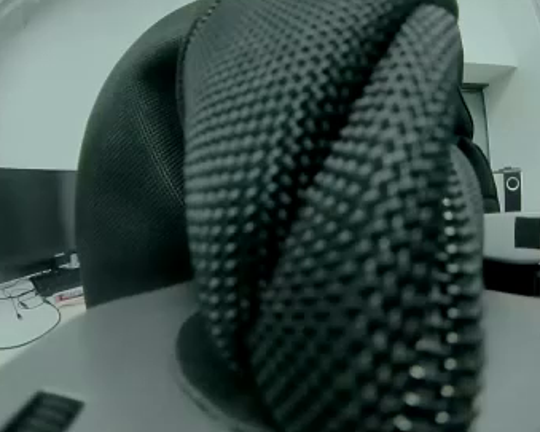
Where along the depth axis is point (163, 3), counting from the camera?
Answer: 44.6 inches.
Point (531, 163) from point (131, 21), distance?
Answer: I get 100.5 inches.
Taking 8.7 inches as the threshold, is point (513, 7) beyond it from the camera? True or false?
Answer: True.
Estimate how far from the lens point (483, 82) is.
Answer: It's roughly 36.1 inches from the lens.
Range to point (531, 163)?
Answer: I'd say 29.1 inches.
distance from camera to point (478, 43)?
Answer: I'd say 28.2 inches.
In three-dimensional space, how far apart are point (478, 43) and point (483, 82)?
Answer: About 11.7 inches apart.
